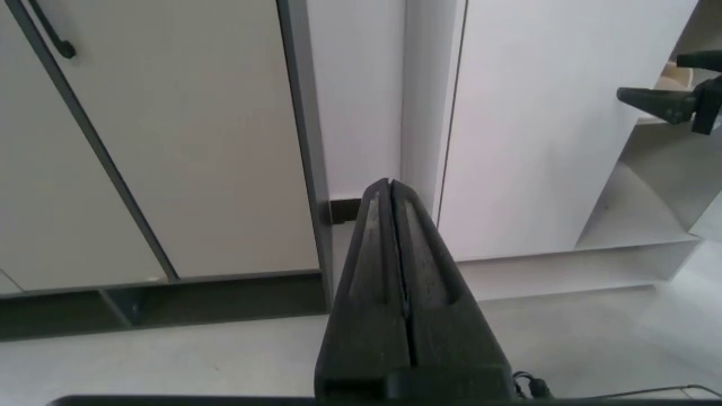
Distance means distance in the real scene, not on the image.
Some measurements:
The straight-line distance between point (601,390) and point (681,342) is 153 mm.
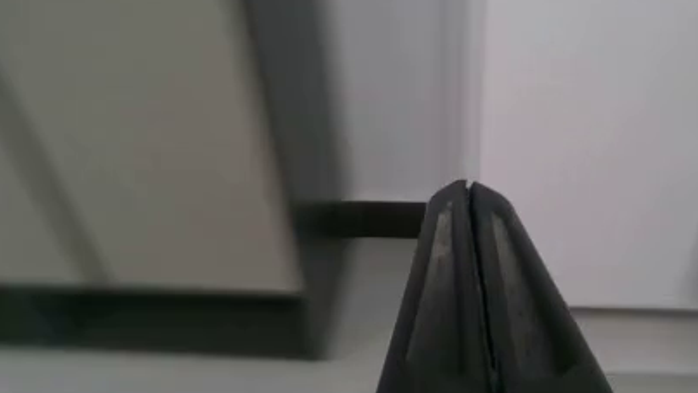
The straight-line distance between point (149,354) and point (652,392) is 517 mm.
